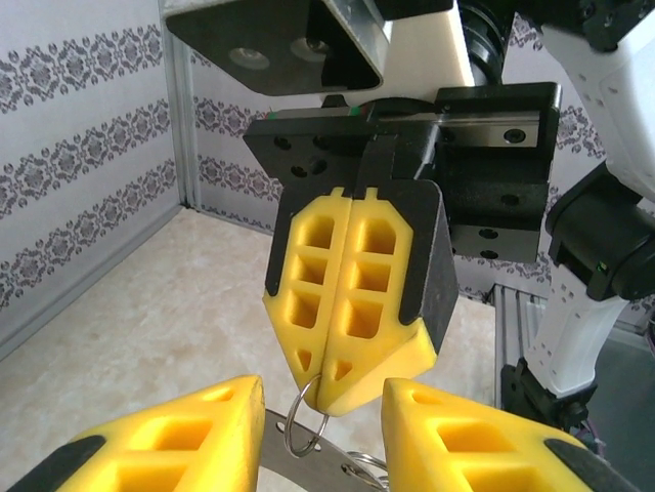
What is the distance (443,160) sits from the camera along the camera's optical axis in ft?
0.426

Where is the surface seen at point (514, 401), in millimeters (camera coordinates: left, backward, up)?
(-282, -581, -221)

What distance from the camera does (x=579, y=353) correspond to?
17.02 inches

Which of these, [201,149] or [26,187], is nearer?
[26,187]

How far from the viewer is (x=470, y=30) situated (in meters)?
0.158

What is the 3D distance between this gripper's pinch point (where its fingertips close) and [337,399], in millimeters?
21

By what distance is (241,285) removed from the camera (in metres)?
0.759

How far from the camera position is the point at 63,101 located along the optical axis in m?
0.607

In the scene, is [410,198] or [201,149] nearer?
[410,198]

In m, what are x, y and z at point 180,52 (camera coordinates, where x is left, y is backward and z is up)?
(0.273, -0.779, 0.383)

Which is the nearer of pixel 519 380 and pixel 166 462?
pixel 166 462

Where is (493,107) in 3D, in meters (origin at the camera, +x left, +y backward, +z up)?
(-0.052, -0.119, 0.042)

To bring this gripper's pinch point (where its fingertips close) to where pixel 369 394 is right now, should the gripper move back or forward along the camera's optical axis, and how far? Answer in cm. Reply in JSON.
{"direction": "forward", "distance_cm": 2.5}

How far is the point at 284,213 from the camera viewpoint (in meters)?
0.132

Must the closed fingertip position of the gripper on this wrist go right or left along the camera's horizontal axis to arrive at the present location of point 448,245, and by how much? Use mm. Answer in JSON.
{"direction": "right", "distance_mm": 39}

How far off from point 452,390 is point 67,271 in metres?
0.685

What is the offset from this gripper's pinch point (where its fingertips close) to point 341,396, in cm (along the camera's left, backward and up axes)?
(-0.5, -1.9, -0.7)

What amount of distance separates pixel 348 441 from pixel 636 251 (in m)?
0.409

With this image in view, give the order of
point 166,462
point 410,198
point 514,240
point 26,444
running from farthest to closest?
point 26,444, point 514,240, point 410,198, point 166,462

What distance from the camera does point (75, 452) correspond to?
0.061m

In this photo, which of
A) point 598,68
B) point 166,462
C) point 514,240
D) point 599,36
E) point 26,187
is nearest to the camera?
point 166,462

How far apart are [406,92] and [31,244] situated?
689 mm

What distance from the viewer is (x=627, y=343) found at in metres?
0.750

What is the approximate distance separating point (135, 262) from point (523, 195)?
76.8cm

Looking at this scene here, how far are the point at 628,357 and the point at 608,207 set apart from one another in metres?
0.547

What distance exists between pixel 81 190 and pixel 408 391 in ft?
2.468

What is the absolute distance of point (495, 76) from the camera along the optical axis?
160mm
